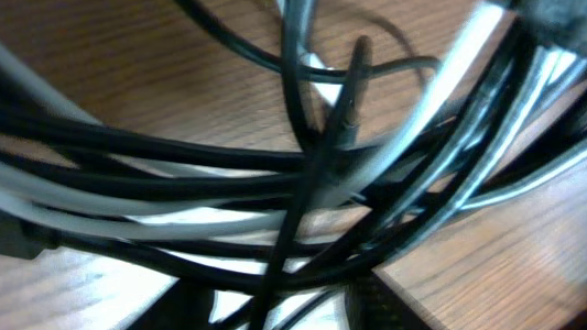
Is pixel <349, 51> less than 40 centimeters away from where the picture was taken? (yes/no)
Yes
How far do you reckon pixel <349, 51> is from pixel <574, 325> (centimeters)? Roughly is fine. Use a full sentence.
Between pixel <349, 51> and pixel <574, 325>, the distance is 30 centimeters.
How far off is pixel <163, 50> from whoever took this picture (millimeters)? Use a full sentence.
Pixel <163, 50> is at a depth of 141 millimeters.
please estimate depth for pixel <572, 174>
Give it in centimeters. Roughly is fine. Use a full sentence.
Pixel <572, 174> has a depth from the camera of 26 centimeters.
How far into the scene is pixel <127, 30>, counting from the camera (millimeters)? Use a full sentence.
Pixel <127, 30> is at a depth of 134 millimeters.
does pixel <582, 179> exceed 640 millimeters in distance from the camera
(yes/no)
No
